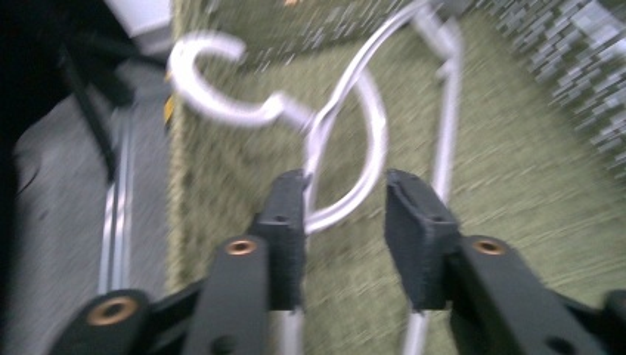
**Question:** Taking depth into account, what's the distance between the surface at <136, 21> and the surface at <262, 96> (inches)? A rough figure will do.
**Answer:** 48

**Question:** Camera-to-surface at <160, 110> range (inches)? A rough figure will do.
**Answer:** 45

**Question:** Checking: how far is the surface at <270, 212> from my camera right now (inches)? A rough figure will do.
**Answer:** 3

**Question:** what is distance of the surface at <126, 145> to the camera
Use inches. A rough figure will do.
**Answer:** 43

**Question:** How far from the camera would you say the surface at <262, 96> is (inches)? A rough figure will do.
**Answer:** 12

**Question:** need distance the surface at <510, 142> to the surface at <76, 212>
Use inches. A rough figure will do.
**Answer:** 47

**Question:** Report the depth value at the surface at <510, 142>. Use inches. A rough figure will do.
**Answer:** 9

